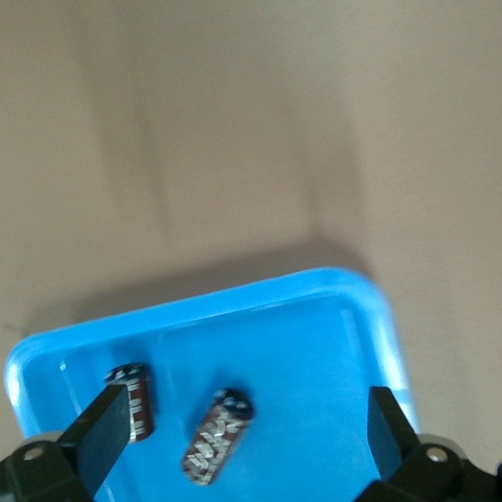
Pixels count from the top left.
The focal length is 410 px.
Q: How much does the wrist need to advance for the fingertips to be even with the dark brown electrolytic capacitor at (227, 418)?
A: 39 cm
B: 19 cm
C: 10 cm
A: C
Q: gripper axis vs the dark brown electrolytic capacitor at (227, 418): inside 3 cm?
A: Yes
B: No
A: B
